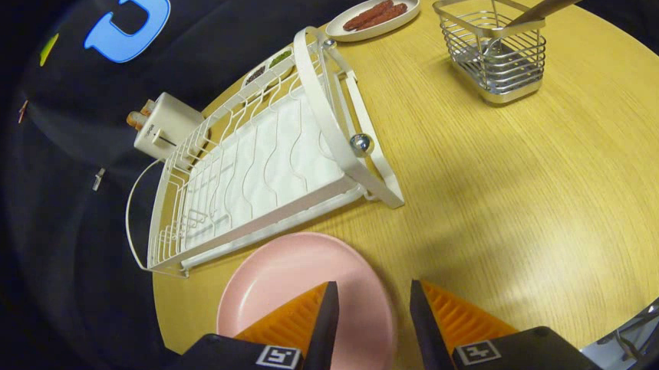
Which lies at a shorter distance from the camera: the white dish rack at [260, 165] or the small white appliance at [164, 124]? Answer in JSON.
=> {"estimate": "white dish rack"}
